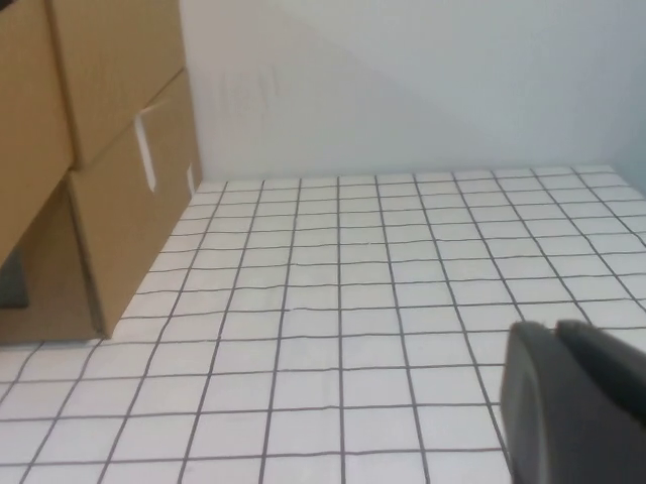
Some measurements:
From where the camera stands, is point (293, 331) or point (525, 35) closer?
point (293, 331)
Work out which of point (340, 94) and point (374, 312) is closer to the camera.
point (374, 312)
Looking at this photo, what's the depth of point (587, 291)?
19.8 inches
